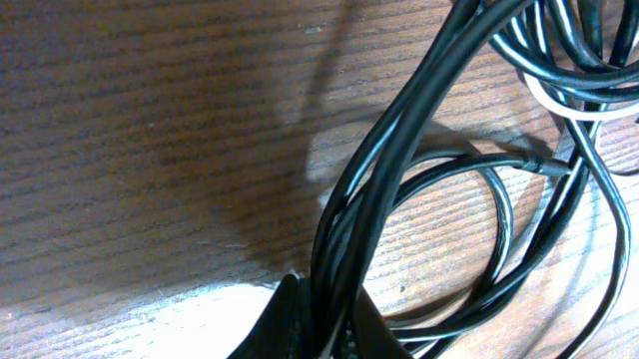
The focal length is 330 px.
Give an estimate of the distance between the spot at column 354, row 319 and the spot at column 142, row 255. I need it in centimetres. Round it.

6 centimetres.

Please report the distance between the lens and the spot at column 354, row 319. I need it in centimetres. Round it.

7 centimetres.

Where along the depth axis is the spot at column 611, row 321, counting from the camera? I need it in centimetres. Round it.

20 centimetres.

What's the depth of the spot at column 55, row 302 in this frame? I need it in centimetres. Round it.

8 centimetres.

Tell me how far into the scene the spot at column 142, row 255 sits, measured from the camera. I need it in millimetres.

83 millimetres.

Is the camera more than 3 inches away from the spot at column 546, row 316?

Yes.

